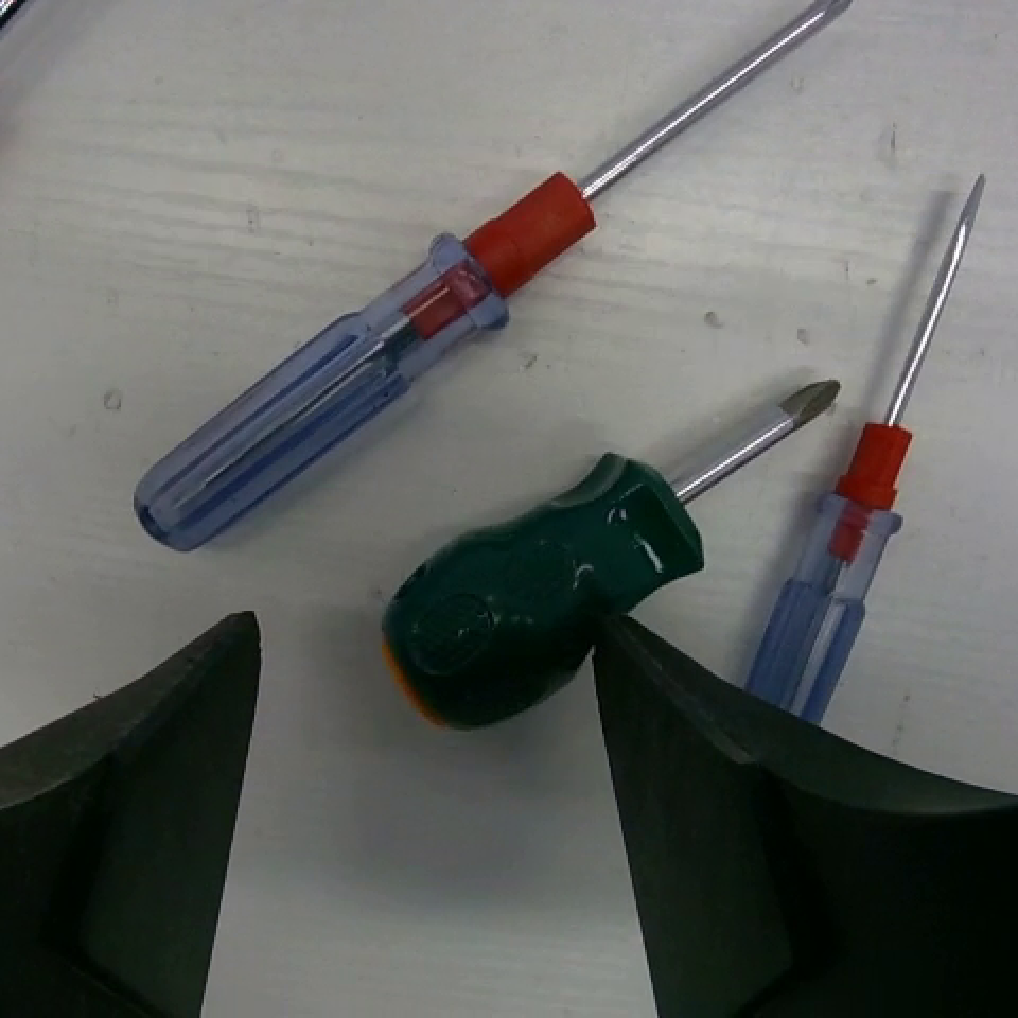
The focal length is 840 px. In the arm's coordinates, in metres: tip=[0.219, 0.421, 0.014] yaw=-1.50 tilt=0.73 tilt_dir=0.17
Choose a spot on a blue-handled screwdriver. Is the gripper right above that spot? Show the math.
Blue-handled screwdriver: pixel (319, 404)
Spot straight below the gripper: (423, 645)
Gap right in the image: about -0.019 m
Gap up in the image: about 0.042 m
Image right, in the arm's axes = (cos(yaw), sin(yaw)) = (cos(-1.50), sin(-1.50)) = (0.071, -0.997)
Image up, in the arm's axes = (-sin(yaw), cos(yaw)) = (0.997, 0.071)
Move = gap right * image right + gap up * image up = -0.019 * (0.071, -0.997) + 0.042 * (0.997, 0.071) = (0.041, 0.022) m
New position = tip + move = (0.219, 0.421) + (0.041, 0.022) = (0.260, 0.443) m
Distance to move = sqrt(0.041^2 + 0.022^2) = 0.047 m
Lined up (within 0.02 m)? 0.047 >= 0.02, so no
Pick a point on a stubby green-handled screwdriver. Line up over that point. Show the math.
Stubby green-handled screwdriver: pixel (541, 594)
Spot straight below the gripper: (423, 645)
Gap right in the image: about 0.021 m
Gap up in the image: about 0.010 m
Image right, in the arm's axes = (cos(yaw), sin(yaw)) = (cos(-1.50), sin(-1.50)) = (0.071, -0.997)
Image up, in the arm's axes = (-sin(yaw), cos(yaw)) = (0.997, 0.071)
Move = gap right * image right + gap up * image up = 0.021 * (0.071, -0.997) + 0.010 * (0.997, 0.071) = (0.011, -0.020) m
New position = tip + move = (0.219, 0.421) + (0.011, -0.020) = (0.230, 0.401) m
Distance to move = sqrt(0.011^2 + (-0.020)^2) = 0.023 m
Lined up before moving (within 0.02 m)? 0.023 >= 0.02, so no
